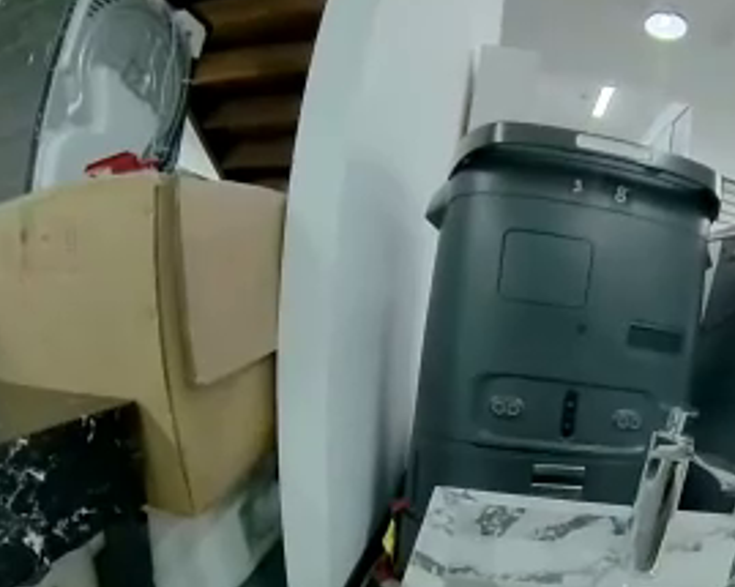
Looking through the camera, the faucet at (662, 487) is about 0.284 meters away.
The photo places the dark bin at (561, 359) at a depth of 0.683 meters.
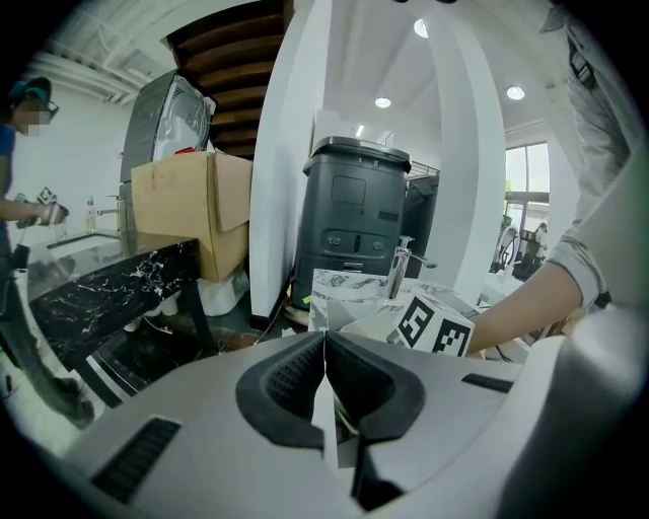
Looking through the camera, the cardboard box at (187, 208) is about 0.412 meters away.
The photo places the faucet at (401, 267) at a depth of 0.393 meters.
